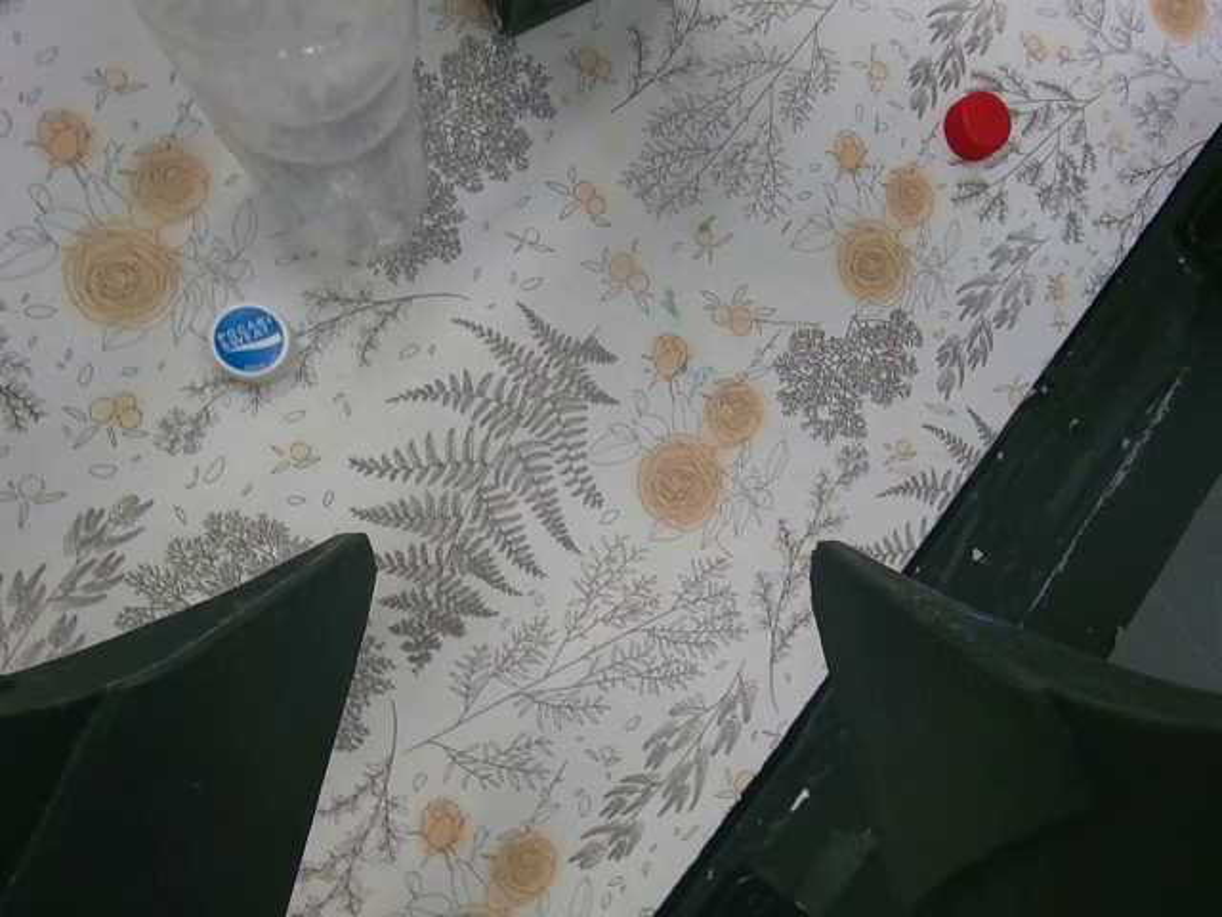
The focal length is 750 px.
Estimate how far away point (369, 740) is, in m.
0.298
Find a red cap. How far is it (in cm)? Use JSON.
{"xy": [978, 119], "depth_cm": 37.0}
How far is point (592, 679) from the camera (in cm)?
32.2
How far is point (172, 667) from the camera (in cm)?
8.3
